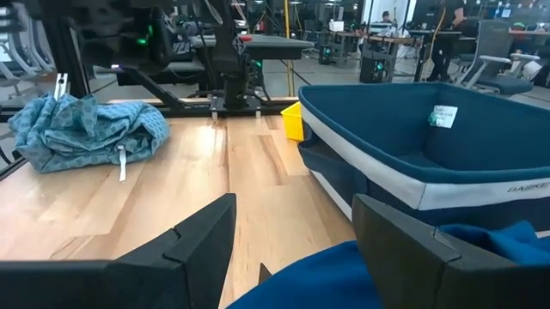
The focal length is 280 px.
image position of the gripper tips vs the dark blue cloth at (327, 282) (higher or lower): Higher.
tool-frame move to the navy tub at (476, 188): Right 13.8 cm, down 3.7 cm, forward 8.4 cm.
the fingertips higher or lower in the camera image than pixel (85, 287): Higher.
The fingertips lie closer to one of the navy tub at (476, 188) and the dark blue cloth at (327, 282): the dark blue cloth.
